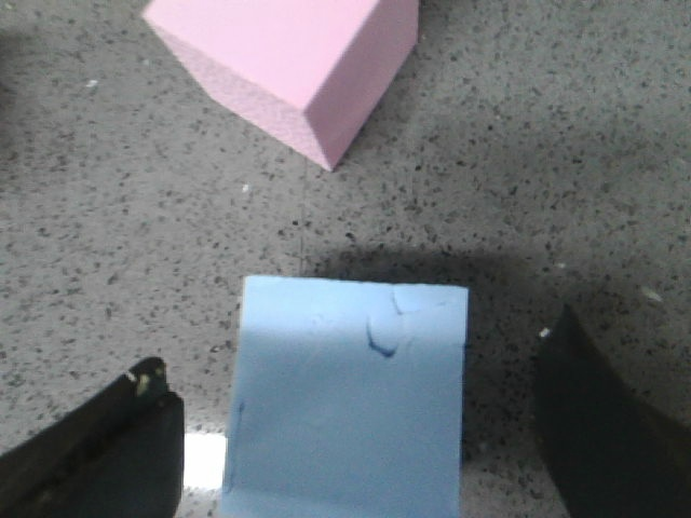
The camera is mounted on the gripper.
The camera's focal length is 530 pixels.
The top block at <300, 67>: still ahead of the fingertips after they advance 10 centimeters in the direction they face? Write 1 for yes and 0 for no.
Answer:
0
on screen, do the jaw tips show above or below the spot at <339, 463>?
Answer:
above
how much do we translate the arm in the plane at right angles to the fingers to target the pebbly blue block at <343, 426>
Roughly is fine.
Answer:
0 centimeters left / 2 centimeters down
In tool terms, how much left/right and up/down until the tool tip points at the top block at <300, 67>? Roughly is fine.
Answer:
2 centimeters left / 7 centimeters up
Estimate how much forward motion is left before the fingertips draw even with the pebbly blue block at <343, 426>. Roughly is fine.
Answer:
roughly 1 centimeter
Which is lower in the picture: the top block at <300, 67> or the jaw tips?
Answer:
the jaw tips
